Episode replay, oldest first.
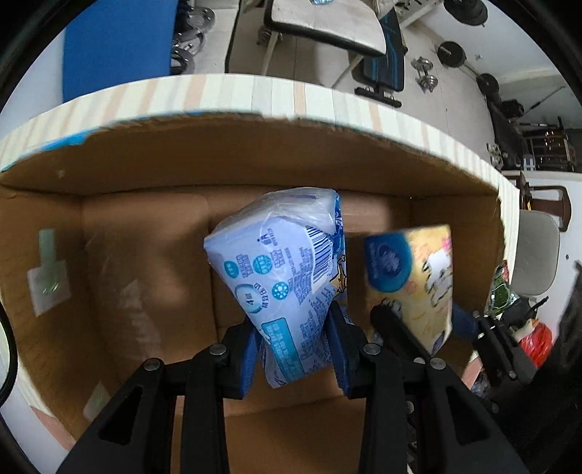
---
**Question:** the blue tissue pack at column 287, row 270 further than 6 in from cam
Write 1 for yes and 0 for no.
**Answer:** 0

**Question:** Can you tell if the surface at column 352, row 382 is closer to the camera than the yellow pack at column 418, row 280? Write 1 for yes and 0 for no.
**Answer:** 1

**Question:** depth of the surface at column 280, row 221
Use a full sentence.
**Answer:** As far as I can tell, the surface at column 280, row 221 is 3.6 in from the camera.

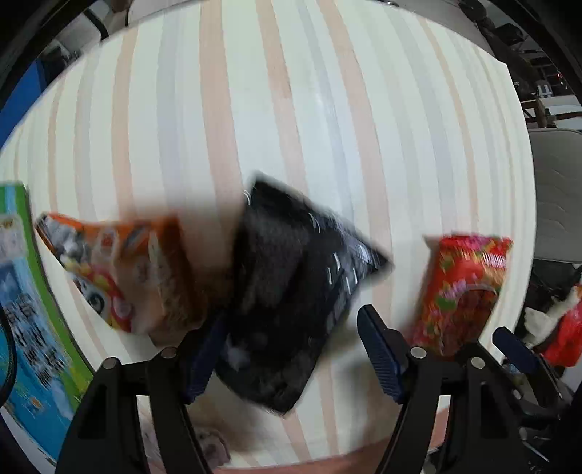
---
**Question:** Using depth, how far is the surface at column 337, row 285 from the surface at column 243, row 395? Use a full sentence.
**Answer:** The real-world distance between the surface at column 337, row 285 and the surface at column 243, row 395 is approximately 3.2 in.

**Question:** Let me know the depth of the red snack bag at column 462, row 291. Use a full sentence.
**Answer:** From the viewpoint of this photo, the red snack bag at column 462, row 291 is 4.3 in away.

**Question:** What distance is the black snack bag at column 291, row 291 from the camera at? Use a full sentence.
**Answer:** The z-distance from the camera to the black snack bag at column 291, row 291 is 3.6 in.

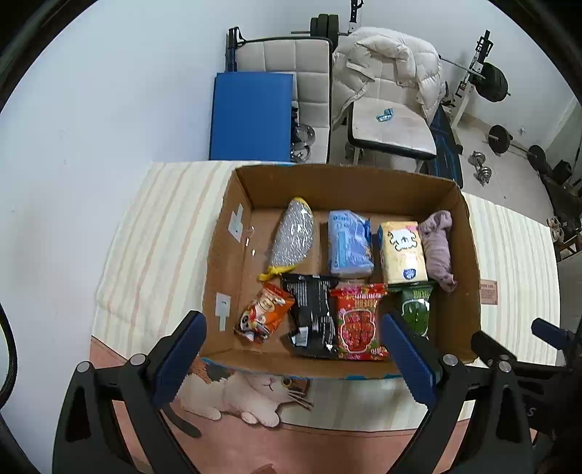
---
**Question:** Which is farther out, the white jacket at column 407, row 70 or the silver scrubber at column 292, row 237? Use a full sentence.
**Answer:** Of the white jacket at column 407, row 70 and the silver scrubber at column 292, row 237, the one farther from the camera is the white jacket.

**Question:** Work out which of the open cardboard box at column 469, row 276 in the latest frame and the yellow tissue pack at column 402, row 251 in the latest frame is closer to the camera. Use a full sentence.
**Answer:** Of the open cardboard box at column 469, row 276 in the latest frame and the yellow tissue pack at column 402, row 251 in the latest frame, nearest the camera position is the open cardboard box.

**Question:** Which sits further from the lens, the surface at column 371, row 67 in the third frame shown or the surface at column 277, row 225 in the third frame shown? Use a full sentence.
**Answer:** Of the surface at column 277, row 225 in the third frame shown and the surface at column 371, row 67 in the third frame shown, the more remote from the camera is the surface at column 371, row 67 in the third frame shown.

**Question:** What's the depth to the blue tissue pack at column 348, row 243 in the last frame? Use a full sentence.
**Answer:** The distance between the camera and the blue tissue pack at column 348, row 243 in the last frame comes out to 12.2 in.

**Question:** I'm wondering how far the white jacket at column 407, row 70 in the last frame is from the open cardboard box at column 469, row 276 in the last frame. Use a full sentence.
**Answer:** A straight line from the open cardboard box at column 469, row 276 in the last frame to the white jacket at column 407, row 70 in the last frame would be 43.5 in long.

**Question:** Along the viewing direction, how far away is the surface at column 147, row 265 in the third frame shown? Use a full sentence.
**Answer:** The camera sees the surface at column 147, row 265 in the third frame shown at a depth of 14.8 in.

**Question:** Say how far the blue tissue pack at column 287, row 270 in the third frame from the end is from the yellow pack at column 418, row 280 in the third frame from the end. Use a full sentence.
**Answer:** The segment joining the blue tissue pack at column 287, row 270 in the third frame from the end and the yellow pack at column 418, row 280 in the third frame from the end has a length of 3.2 in.

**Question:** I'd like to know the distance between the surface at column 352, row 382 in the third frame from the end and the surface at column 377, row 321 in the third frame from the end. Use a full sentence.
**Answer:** A straight line from the surface at column 352, row 382 in the third frame from the end to the surface at column 377, row 321 in the third frame from the end would be 2.8 in long.

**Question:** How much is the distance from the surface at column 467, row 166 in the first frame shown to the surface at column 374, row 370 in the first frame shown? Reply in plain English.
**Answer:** Straight-line distance, the surface at column 467, row 166 in the first frame shown to the surface at column 374, row 370 in the first frame shown: 4.8 in.

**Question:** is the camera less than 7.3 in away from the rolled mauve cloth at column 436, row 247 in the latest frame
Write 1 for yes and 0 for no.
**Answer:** 0

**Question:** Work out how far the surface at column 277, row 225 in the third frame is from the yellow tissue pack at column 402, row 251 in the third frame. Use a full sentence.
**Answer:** The distance from the surface at column 277, row 225 in the third frame to the yellow tissue pack at column 402, row 251 in the third frame is 8.0 in.

